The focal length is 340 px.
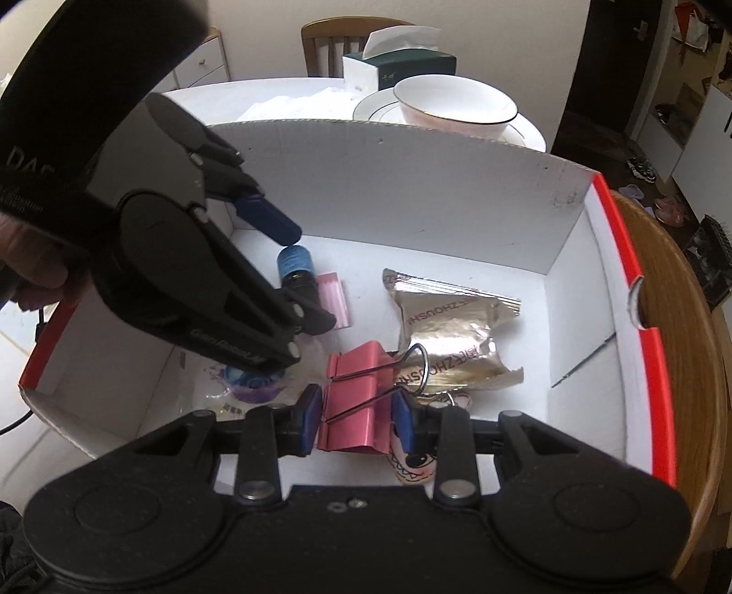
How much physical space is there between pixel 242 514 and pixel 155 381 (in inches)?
7.97

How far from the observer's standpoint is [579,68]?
5.378 feet

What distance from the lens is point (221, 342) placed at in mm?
110

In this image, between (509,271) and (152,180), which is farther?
(509,271)

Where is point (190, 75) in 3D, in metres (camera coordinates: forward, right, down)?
(0.873, -0.591, -0.835)

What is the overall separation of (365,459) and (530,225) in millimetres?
193

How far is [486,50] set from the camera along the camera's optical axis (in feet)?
2.66

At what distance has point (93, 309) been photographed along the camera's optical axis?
0.14m

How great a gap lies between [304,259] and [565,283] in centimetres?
18.1

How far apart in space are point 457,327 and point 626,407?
0.10 metres

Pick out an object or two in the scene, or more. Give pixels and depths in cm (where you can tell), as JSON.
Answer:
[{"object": "cartoon keychain", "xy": [414, 470]}, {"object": "pink binder clip", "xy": [352, 413], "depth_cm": 13.5}, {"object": "wooden chair", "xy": [331, 36], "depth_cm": 87.1}]

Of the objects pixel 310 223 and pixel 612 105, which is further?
pixel 612 105

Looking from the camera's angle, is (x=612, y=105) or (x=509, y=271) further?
(x=612, y=105)

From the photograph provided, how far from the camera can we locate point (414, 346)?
18.2 cm

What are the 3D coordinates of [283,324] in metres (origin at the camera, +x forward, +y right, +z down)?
(0.139, -0.031, 0.005)

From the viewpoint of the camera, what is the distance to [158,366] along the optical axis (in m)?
0.21

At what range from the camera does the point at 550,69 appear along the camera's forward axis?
0.78m

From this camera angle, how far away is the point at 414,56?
1.195ft
